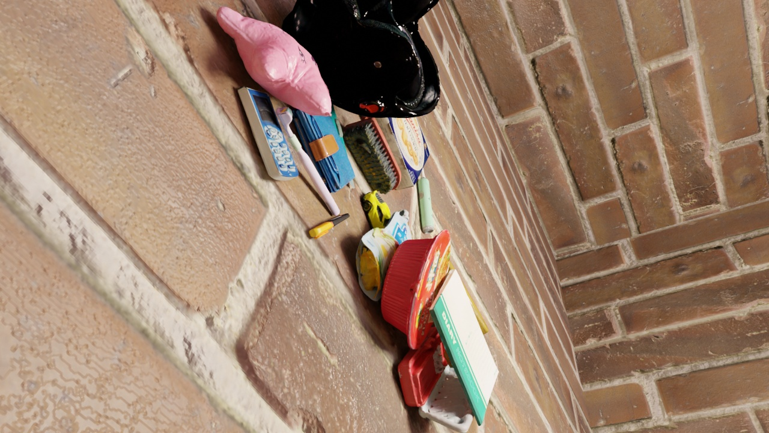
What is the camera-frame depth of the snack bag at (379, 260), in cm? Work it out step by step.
Edge pixels: (406, 210), (363, 292)
True size across the view ≈ 15.1 cm
Size in the image = √((406 − 363)² + (292 − 210)²) = 93 px
Focal length ≈ 550 px
Depth = focal length × true size / size in the image = 550 × 15.1 / 93 = 89.3 cm
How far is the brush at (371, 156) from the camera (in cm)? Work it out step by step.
Edge pixels: (356, 121), (388, 191)
True size across the view ≈ 13.8 cm
Size in the image = √((388 − 356)² + (191 − 121)²) = 77 px
Depth = focal length × true size / size in the image = 550 × 13.8 / 77 = 98.6 cm
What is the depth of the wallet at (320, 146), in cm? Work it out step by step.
Edge pixels: (310, 115), (335, 192)
True size across the view ≈ 12.3 cm
Size in the image = √((335 − 310)² + (192 − 115)²) = 81 px
Depth = focal length × true size / size in the image = 550 × 12.3 / 81 = 83.5 cm
